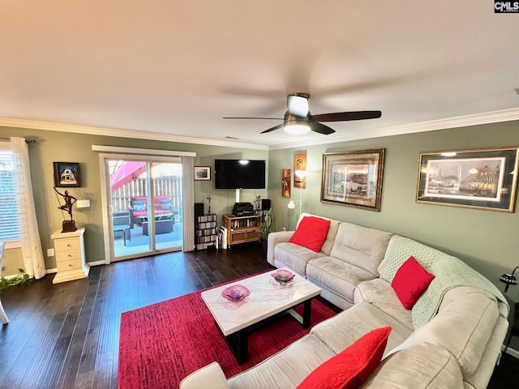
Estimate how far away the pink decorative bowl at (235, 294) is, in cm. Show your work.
Opposite edges: (221, 295), (249, 290)
True size ≈ 29.1 cm
Apparent size = √((249 − 221)² + (295 − 290)²) = 28 px
Focal length ≈ 210 px
Depth = focal length × true size ÷ apparent size = 210 × 29.1 ÷ 28 = 218.2 cm
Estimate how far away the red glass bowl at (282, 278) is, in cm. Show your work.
Opposite edges: (271, 275), (294, 275)
True size ≈ 27.3 cm
Apparent size = 294 − 271 = 23 px
Depth = focal length × true size ÷ apparent size = 210 × 27.3 ÷ 23 = 249.3 cm
